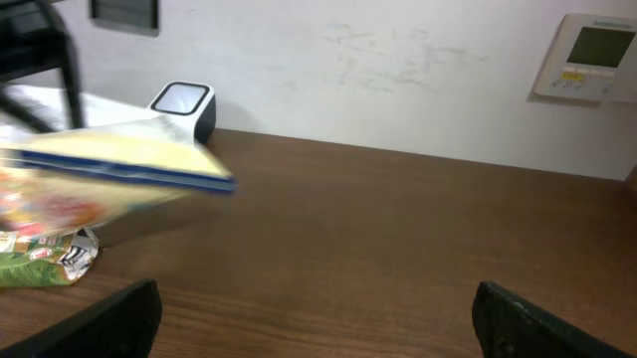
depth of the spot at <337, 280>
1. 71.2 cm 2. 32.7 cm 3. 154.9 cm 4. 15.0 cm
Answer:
2
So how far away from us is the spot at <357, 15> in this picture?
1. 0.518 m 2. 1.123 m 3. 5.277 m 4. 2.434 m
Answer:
1
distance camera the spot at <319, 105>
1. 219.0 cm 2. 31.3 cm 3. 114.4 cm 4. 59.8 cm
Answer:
4
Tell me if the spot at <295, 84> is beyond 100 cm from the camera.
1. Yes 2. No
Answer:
2
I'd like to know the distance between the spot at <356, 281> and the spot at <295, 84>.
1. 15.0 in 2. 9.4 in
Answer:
1
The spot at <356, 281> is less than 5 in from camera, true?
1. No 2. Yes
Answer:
1
